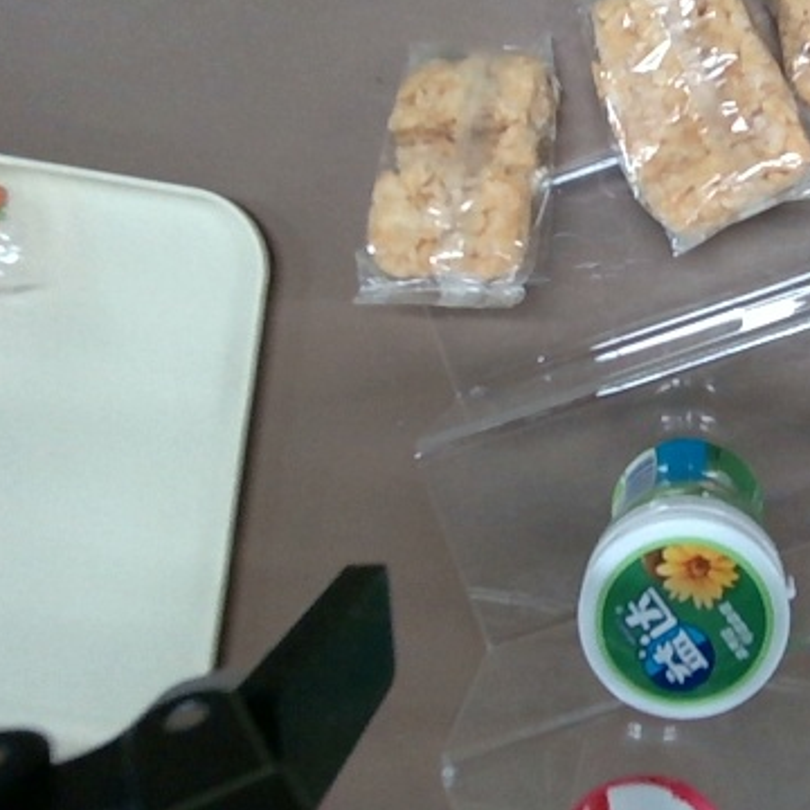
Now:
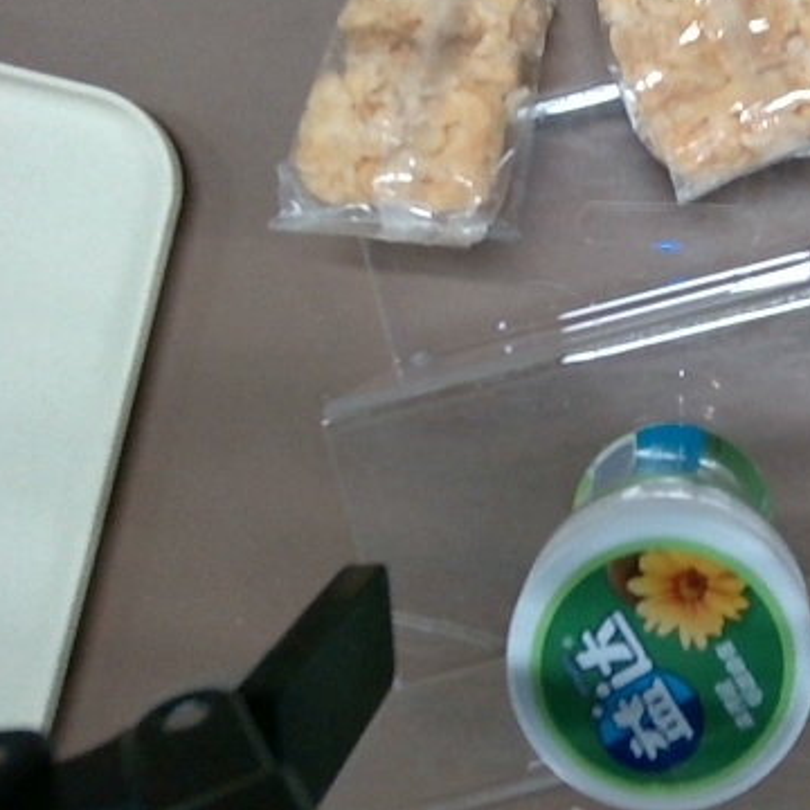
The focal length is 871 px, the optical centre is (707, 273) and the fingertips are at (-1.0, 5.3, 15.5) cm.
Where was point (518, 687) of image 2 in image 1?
[587, 641]
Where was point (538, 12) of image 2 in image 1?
[549, 100]
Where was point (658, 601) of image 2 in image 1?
[677, 579]
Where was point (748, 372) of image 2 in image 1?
[741, 388]
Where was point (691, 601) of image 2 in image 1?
[700, 577]
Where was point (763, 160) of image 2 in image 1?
[741, 217]
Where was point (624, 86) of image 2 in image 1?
[623, 160]
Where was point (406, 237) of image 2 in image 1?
[461, 302]
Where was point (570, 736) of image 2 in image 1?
[625, 672]
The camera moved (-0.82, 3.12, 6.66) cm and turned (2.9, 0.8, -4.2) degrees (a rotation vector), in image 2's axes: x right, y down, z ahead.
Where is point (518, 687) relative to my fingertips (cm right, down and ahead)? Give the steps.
Match in image 1: (587, 641)
Lens distortion: small
With the camera's turn undone = (587, 641) rotated by (-2.9, -0.8, 4.2) degrees = (543, 684)
Disparity in x = 543 - 518 = 25 px
Pixels from centre = 543 - 707 = -164 px
Depth = (focal length × move right - pixels from centre × move ahead) / disparity = (871 × (-0.82) - (-164) × 6.66) / 25 = (-714.22 - (-1092.24)) / 25 = 378.02 / 25 = 15.1 cm
Right of the camera = (x - centre x) × depth / focal length = (518 - 707) × 15.1 / 871 = -3.3 cm
Down from the camera = (y - centre y) × depth / focal length = (687 - 273) × 15.1 / 871 = 7.2 cm
Offset = (right, down, depth) - fingertips = (-3.3, 7.2, 15.1) - (-1.0, 5.3, 15.5) = (-2.3, 1.9, -0.4) cm
If I closed now, would that point be between the fingertips? maybe
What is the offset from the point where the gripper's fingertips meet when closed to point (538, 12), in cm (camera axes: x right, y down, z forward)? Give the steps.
Match in image 1: (549, 100)
Lens distortion: small
With the camera's turn undone = (549, 100) rotated by (-2.9, -0.8, 4.2) degrees = (549, 134)
Disparity in y = 134 - 12 = 122 px
Pixels from centre = 134 - 273 = -139 px
Depth = (focal length × move down - pixels from centre × move ahead) / disparity = (871 × 3.12 - (-139) × 6.66) / 122 = (2717.52 - (-925.74)) / 122 = 3643.26 / 122 = 29.9 cm
Right of the camera = (x - centre x) × depth / focal length = (538 - 707) × 29.9 / 871 = -5.8 cm
Down from the camera = (y - centre y) × depth / focal length = (12 - 273) × 29.9 / 871 = -9.0 cm
Offset = (right, down, depth) - fingertips = (-5.8, -9.0, 29.9) - (-1.0, 5.3, 15.5) = (-4.8, -14.3, 14.4) cm
If I closed now, would that point be between the fingertips? no
